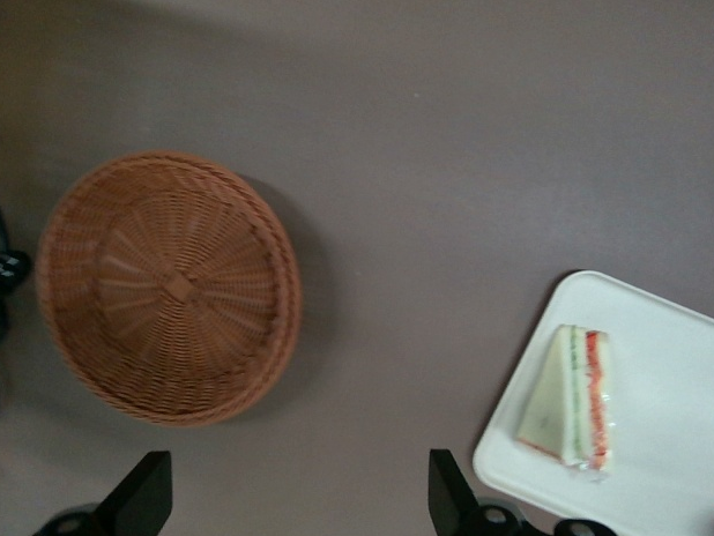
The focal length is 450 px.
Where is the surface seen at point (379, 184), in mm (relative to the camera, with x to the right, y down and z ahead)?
(24, -90, 486)

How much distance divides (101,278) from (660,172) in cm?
61.7

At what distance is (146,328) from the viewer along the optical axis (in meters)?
0.518

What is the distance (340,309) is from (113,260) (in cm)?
26.5

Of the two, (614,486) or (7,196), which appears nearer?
(614,486)

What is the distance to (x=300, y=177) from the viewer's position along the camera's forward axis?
49.4cm

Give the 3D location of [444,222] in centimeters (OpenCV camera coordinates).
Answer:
(9.4, -4.9, 48.1)

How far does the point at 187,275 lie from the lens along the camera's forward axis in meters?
0.508

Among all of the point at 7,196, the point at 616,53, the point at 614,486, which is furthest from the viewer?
the point at 7,196

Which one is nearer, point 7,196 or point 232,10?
point 232,10

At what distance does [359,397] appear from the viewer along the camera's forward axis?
50.8cm

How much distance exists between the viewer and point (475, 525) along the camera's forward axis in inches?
3.88

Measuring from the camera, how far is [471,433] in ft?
1.631

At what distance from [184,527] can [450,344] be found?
1.313 ft

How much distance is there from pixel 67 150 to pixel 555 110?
0.545 meters

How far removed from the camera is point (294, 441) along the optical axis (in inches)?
20.55

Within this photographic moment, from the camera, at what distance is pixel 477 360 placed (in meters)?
0.489

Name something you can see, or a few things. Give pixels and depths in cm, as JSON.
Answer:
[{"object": "sandwich", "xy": [570, 397], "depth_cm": 46.2}, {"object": "tray", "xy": [660, 456], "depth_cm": 47.3}, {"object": "basket", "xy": [169, 288], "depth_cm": 51.2}]
